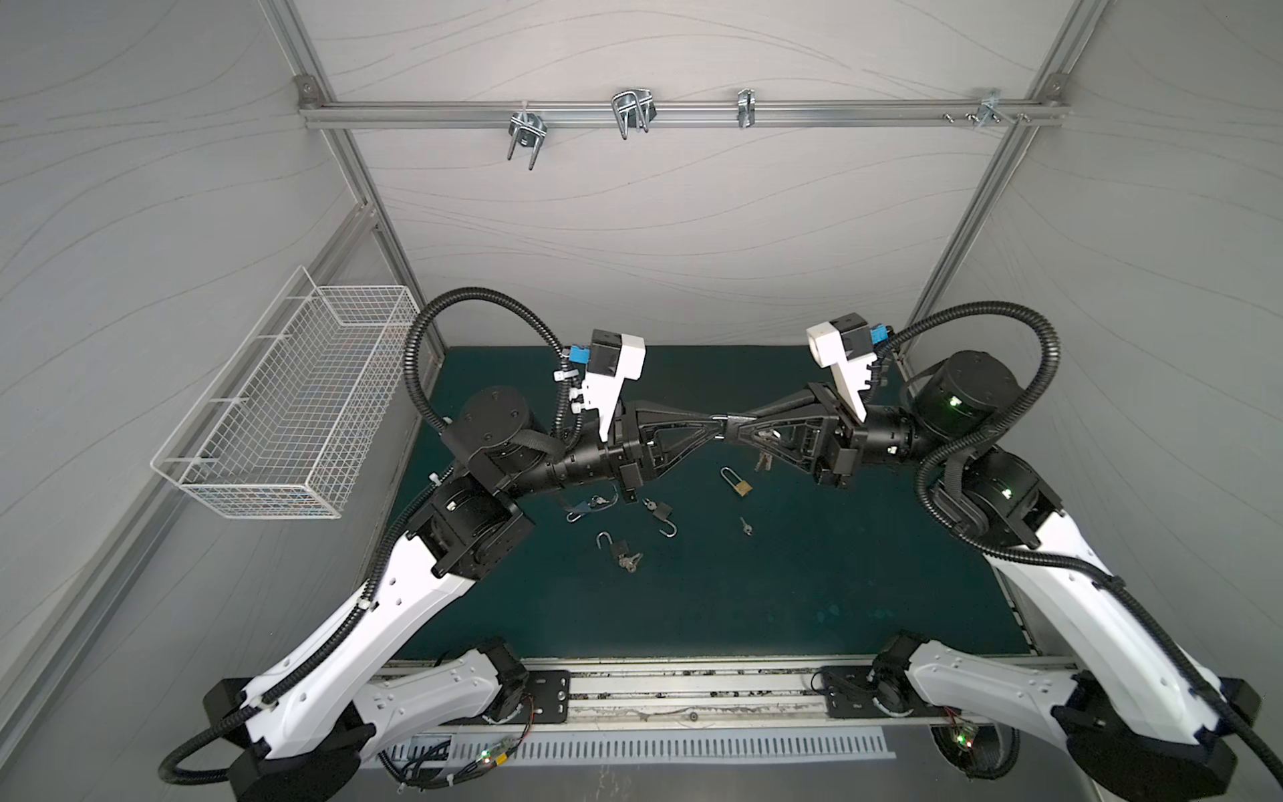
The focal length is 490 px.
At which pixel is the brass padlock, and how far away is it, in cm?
(742, 488), 98.0 cm
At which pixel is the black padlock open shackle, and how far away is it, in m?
(663, 510), 0.950 m
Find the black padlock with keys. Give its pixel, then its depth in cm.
(630, 561), 88.5 cm
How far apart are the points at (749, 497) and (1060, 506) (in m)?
0.590
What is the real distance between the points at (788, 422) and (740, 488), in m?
0.561
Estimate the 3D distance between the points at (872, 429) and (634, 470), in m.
0.220
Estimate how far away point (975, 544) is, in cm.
40.7
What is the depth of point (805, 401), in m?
0.463
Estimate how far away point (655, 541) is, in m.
0.915
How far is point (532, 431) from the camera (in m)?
0.380
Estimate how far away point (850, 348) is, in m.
0.417
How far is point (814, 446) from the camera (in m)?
0.447
